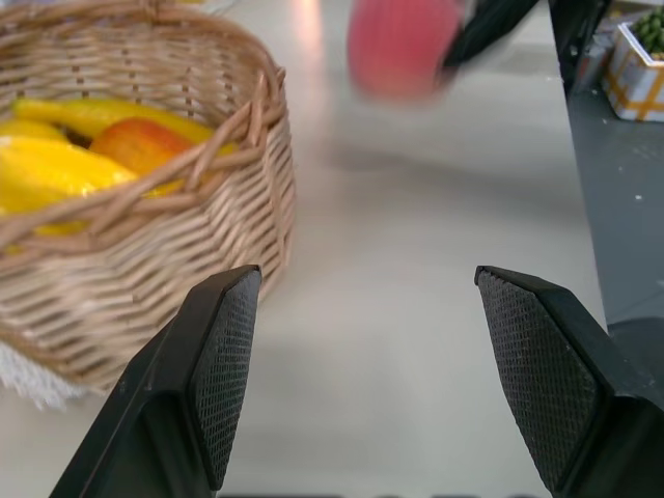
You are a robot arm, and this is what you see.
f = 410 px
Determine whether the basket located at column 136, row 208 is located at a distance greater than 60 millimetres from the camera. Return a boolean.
True
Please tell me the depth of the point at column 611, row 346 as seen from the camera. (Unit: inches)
2.6 inches.
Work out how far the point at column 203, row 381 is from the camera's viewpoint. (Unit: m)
0.064 metres.
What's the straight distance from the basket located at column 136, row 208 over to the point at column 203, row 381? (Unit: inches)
3.3 inches.
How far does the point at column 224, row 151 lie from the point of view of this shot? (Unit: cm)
15.2 centimetres.
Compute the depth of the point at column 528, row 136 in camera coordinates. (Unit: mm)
315 millimetres.
